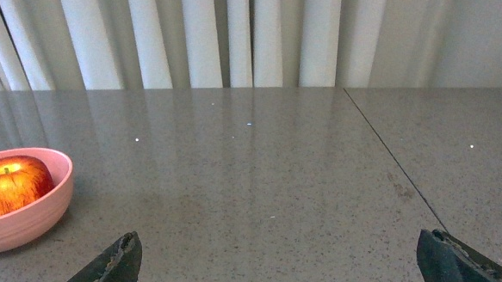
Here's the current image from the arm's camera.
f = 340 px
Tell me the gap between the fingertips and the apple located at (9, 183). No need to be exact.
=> Approx. 0.29m
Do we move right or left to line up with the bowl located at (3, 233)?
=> Left
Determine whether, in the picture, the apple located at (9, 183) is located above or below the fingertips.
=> Above
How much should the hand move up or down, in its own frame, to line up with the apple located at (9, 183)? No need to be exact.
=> 0.10m down
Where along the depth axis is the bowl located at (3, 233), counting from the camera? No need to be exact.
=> Approx. 0.28m
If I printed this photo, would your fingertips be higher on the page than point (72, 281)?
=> Yes
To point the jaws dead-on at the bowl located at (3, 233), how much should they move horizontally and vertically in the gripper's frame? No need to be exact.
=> 0.20m left, 0.12m down
